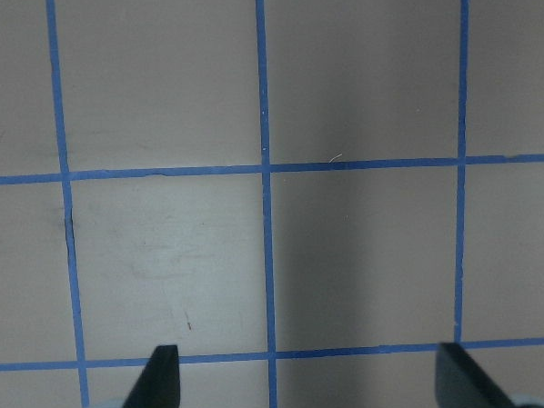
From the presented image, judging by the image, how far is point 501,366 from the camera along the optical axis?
1.812 ft

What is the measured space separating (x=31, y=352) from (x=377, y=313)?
0.441m

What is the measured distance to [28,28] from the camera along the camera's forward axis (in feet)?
1.593

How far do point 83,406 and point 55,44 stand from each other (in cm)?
45.2

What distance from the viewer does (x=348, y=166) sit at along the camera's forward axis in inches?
20.29

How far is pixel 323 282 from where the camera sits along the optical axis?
0.532 meters

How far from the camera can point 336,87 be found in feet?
1.653

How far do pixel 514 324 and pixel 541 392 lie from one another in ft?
0.343

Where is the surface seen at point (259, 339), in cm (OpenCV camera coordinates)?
(-1.6, 17.3, 53.9)

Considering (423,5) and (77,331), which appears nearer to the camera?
(423,5)

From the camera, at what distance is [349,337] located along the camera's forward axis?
0.542m

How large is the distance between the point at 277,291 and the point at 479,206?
276 millimetres

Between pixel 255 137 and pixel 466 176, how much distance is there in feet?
0.872

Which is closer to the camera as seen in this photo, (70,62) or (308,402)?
(70,62)

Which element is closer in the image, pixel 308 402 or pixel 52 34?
pixel 52 34

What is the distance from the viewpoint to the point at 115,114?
500 mm

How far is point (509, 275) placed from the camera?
538 mm

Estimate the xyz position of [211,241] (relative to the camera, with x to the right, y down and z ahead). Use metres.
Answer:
(-0.075, 0.046, 0.522)

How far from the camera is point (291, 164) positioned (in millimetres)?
513

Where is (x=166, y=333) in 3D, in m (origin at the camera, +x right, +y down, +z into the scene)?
(-0.134, 0.164, 0.534)

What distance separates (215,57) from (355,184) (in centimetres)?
22.7
